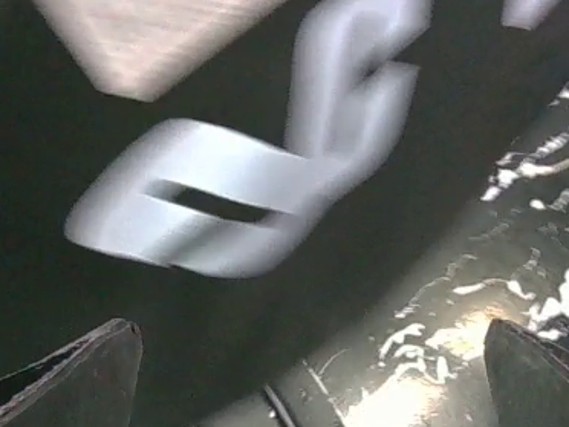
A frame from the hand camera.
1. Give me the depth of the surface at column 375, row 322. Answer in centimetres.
Roughly 42 centimetres from the viewpoint.
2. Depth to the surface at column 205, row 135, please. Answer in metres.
I'd estimate 0.15 metres.
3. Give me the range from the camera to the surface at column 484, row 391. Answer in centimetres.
The depth is 36 centimetres.
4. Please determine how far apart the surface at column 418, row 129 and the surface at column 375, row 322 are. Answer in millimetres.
It's about 256 millimetres.
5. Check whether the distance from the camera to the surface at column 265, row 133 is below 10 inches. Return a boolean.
True
